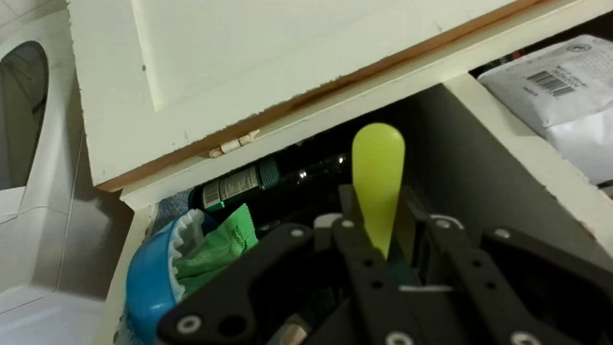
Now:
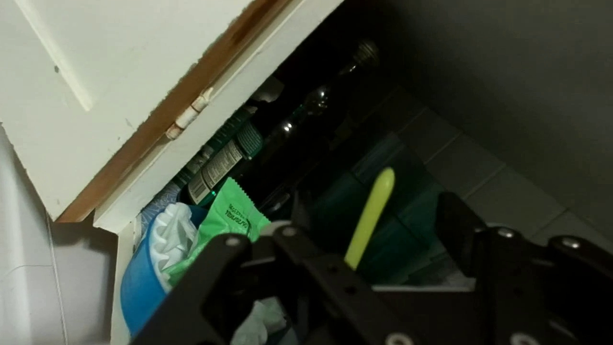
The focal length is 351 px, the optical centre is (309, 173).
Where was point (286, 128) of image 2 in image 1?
[301, 175]
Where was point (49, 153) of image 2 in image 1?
[112, 131]
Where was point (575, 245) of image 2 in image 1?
on the gripper
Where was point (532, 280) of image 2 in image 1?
on the gripper
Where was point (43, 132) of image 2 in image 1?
[113, 112]
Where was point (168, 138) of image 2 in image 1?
[210, 156]
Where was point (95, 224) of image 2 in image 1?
[121, 197]
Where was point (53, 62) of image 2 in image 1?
[143, 61]
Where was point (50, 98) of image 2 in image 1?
[129, 88]
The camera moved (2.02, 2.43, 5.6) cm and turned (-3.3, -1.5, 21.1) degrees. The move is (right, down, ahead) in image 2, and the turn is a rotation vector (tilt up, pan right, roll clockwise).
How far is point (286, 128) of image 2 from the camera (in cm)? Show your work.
In image 1: (301, 175)
Lens distortion: small
With the camera's turn undone = (301, 175) rotated by (3.3, 1.5, -21.1) degrees = (308, 156)
Parallax in y = 156 − 128 = 28 px
Pixels from centre = 156 − 173 = -17 px
Depth = (focal length × move down − pixels from centre × move ahead) ÷ parallax = (351 × 2.43 − (-17) × 5.6) ÷ 28 = (852.93 − (-95.2)) ÷ 28 = 948.13 ÷ 28 = 33.9 cm
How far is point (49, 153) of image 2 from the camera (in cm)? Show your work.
In image 1: (112, 131)
Lens distortion: small
With the camera's turn undone = (112, 131) rotated by (3.3, 1.5, -21.1) degrees = (118, 183)
Parallax in x = 118 − 49 = 69 px
Pixels from centre = 118 − 309 = -191 px
Depth = (focal length × move right − pixels from centre × move ahead) ÷ parallax = (351 × 2.02 − (-191) × 5.6) ÷ 69 = (709.02 − (-1069.6)) ÷ 69 = 1778.62 ÷ 69 = 25.8 cm
